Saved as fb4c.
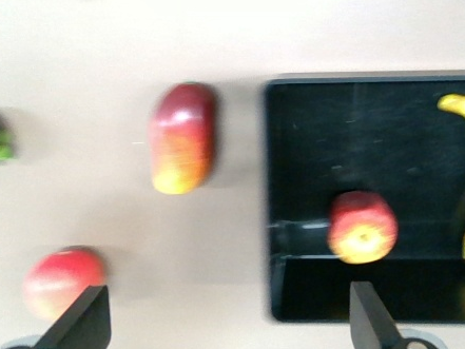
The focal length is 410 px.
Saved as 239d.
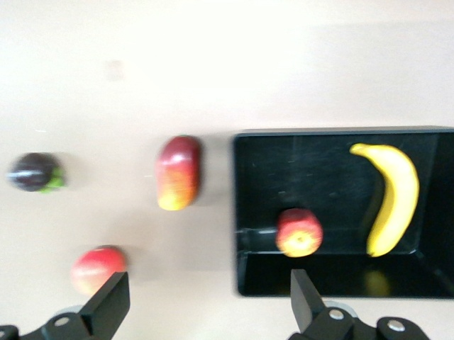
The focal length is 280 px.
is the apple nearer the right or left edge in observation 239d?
right
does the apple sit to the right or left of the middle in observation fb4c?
right
